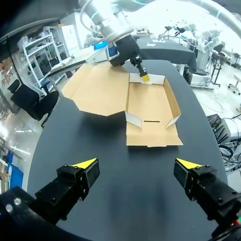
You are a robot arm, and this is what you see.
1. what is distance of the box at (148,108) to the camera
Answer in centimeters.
It's about 31.0 cm away.
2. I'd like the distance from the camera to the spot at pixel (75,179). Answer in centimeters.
6.7 cm from the camera.
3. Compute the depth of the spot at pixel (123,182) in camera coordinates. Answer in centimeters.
The depth is 22.6 cm.
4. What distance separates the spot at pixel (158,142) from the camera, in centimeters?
About 23.1 cm from the camera.
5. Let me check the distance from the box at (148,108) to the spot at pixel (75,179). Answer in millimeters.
Best guess: 284 mm.
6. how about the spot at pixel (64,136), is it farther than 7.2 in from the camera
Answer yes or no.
yes
